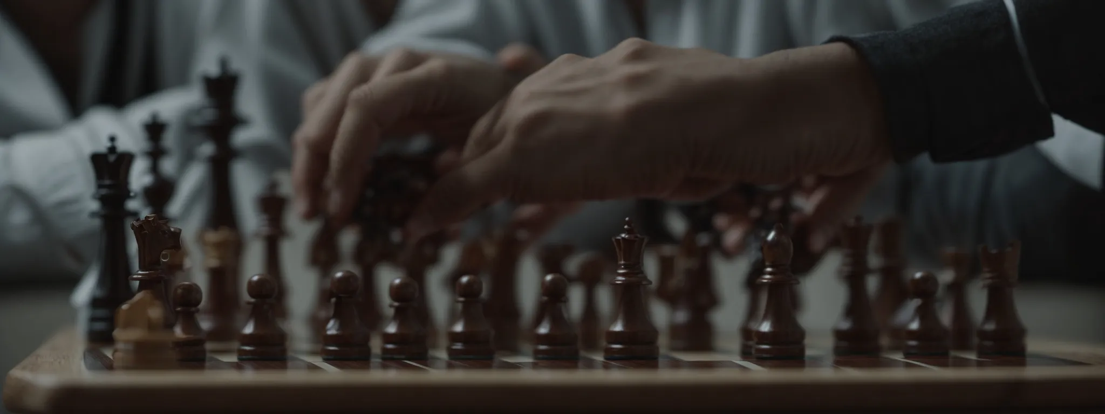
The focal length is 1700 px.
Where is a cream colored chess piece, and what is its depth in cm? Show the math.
Position in the image: (143, 336)
Edges: (138, 292), (147, 369)
Size in pixels = √((147 − 138)² + (369 − 292)²) = 78 px
Real size ≈ 3.2 cm
Depth = focal length × real size ÷ size in pixels = 1700 × 3.2 ÷ 78 = 69.7 cm
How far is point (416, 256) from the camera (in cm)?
95.4
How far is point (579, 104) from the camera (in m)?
0.853
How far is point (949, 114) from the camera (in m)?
0.842
